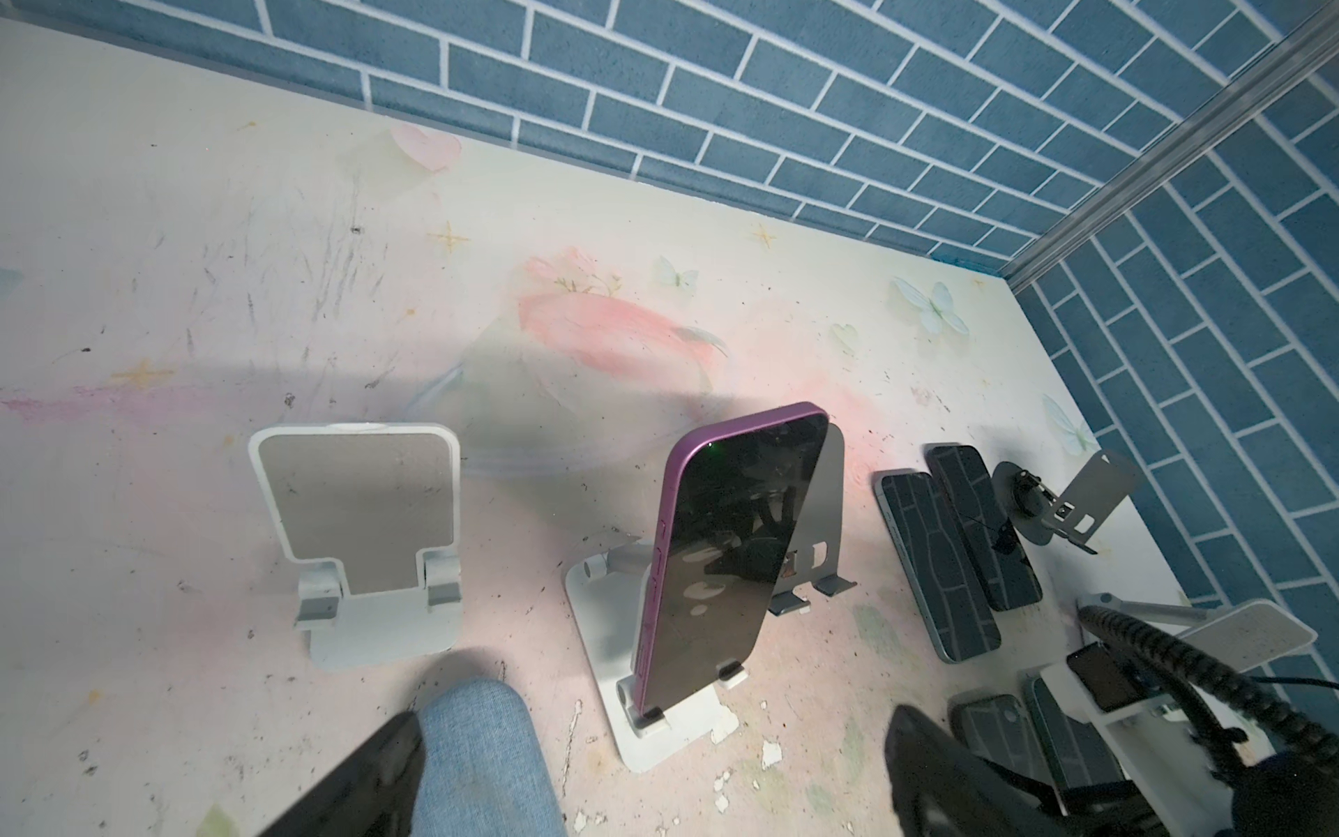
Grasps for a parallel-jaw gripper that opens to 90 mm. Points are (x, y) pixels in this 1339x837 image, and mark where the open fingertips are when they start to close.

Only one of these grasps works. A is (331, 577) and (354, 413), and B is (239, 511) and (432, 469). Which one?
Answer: A

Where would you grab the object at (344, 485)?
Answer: [[243, 485], [474, 465]]

